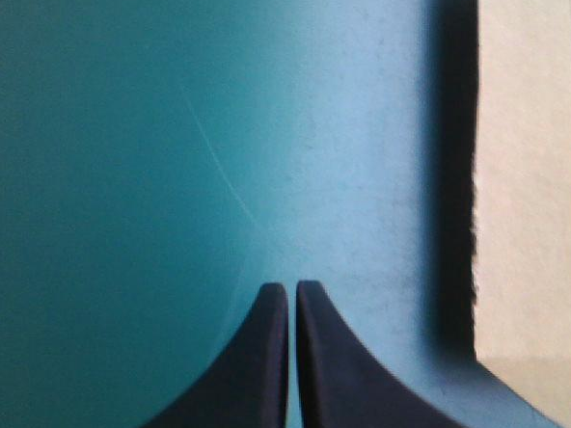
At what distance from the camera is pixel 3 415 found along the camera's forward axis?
26.0cm

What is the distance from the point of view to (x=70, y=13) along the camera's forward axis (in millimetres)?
297

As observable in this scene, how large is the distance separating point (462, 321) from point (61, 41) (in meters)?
0.300

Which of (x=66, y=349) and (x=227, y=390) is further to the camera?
(x=66, y=349)

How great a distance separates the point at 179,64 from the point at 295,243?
0.135 metres

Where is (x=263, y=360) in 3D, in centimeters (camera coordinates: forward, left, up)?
(8.3, 0.4, -2.5)

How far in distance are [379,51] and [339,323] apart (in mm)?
260

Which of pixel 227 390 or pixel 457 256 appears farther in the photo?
pixel 457 256

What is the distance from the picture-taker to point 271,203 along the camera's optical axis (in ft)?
0.964

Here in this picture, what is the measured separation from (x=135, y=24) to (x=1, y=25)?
7.9cm

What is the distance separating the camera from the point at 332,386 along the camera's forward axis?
0.244 ft

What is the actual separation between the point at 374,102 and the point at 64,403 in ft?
0.829

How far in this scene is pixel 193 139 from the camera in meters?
0.294

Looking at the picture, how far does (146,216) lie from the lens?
0.931 feet

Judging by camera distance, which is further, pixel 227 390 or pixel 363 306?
pixel 363 306

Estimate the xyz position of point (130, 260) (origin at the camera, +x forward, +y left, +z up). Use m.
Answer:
(0.279, 0.090, -0.027)

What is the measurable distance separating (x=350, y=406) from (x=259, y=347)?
23 millimetres

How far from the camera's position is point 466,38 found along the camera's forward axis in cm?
32.2

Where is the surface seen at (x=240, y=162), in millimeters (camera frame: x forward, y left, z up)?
(295, 28, 32)

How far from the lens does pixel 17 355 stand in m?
0.266

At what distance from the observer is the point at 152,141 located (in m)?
0.291
